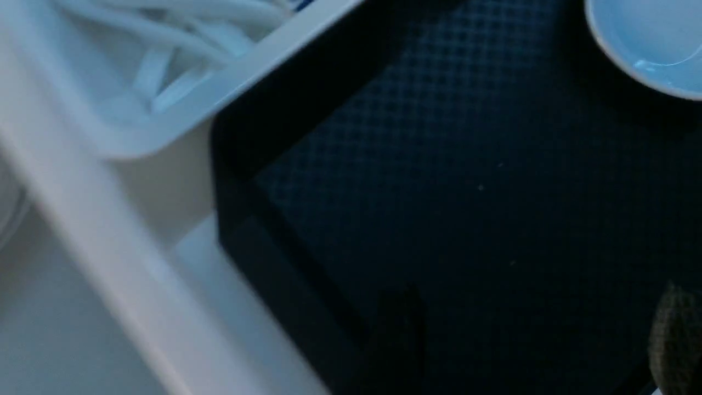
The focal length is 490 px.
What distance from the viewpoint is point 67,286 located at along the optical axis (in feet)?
0.980

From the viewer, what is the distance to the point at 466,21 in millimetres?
337

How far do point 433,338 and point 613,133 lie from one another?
0.593 ft

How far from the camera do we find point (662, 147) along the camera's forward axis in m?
0.330

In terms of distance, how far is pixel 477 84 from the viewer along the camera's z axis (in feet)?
1.087

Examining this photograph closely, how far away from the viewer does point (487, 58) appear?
334 mm

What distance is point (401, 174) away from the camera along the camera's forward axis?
32.0cm

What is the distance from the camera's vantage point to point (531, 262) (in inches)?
12.39

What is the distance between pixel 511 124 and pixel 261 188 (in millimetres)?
169

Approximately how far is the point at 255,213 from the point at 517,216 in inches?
6.57

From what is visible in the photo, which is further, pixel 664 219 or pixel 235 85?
pixel 664 219

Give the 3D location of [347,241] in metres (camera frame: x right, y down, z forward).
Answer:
(-0.003, 0.024, 0.310)

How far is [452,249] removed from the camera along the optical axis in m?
0.313

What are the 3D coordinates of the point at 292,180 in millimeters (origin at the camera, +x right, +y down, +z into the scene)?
(-39, -15, 314)

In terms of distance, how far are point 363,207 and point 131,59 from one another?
0.167 metres

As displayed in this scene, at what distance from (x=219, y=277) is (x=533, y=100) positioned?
23.3 centimetres

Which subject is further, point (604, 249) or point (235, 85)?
point (604, 249)

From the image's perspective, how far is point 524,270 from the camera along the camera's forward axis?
31.3 centimetres

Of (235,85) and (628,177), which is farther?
(628,177)

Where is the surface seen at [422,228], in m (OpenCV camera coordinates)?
(0.044, 0.016, 0.314)

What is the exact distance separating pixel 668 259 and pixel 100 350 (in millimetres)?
356
